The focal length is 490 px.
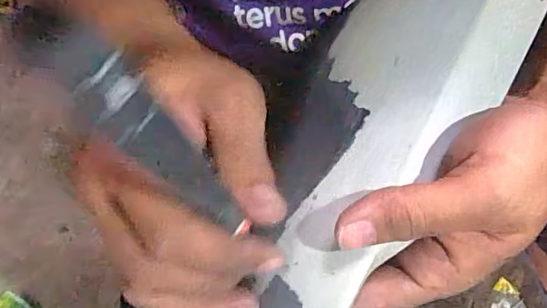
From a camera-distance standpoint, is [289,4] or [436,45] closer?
[436,45]

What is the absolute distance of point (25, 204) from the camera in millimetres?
786

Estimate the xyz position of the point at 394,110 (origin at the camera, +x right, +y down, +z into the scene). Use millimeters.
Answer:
(58, -20, 227)

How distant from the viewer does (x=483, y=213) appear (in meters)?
0.182

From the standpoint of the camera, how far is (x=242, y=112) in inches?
8.73

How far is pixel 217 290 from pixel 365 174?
80 mm

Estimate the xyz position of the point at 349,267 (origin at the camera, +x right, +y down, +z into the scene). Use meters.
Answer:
(0.034, 0.049, 0.207)

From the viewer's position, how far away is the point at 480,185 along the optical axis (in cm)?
18.4

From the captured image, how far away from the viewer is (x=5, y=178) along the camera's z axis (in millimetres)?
813

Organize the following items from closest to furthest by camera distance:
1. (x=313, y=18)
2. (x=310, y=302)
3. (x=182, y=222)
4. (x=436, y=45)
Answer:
1. (x=182, y=222)
2. (x=310, y=302)
3. (x=436, y=45)
4. (x=313, y=18)

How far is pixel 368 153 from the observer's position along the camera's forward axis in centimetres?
22.3

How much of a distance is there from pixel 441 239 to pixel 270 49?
17.6cm

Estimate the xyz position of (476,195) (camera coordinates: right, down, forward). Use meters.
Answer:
(0.081, 0.016, 0.183)

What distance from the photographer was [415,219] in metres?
0.189

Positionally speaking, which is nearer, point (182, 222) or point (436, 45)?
point (182, 222)

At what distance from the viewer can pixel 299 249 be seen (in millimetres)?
219

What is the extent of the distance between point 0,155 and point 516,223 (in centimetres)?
81.6

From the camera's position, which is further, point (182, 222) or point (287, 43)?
point (287, 43)

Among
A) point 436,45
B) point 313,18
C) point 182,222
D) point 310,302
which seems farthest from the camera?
point 313,18

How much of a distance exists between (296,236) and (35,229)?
649mm

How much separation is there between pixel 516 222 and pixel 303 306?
96 millimetres

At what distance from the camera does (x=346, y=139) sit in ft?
0.761

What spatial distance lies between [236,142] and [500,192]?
0.357 feet
